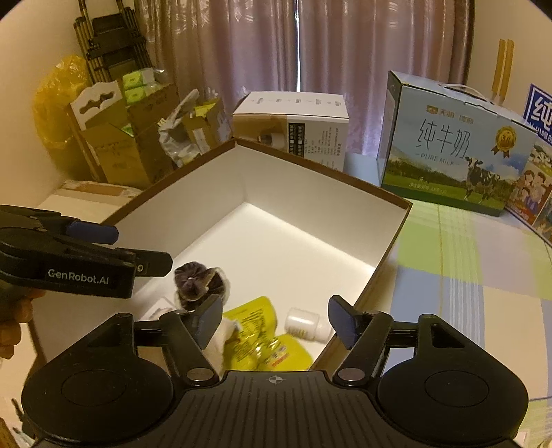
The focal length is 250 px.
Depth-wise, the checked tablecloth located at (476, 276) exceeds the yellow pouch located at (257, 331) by 0.038 m.
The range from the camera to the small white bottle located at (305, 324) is 0.243 m.
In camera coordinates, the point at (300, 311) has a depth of 0.253 m.
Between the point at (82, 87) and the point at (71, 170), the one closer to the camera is the point at (82, 87).
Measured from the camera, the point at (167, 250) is 0.314 m away.
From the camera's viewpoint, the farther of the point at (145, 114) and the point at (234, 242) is the point at (145, 114).
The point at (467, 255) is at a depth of 0.310 m.
